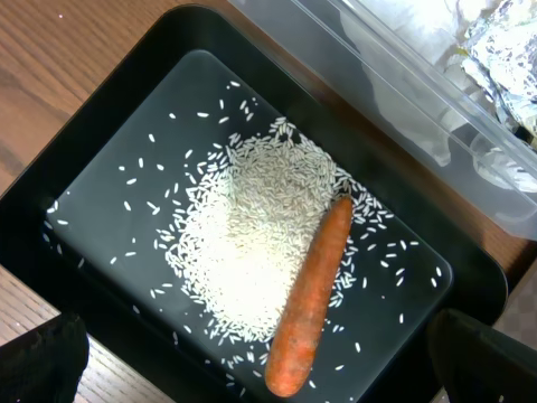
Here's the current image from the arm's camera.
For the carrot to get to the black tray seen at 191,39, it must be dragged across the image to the left.
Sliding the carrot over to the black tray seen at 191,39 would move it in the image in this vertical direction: up.
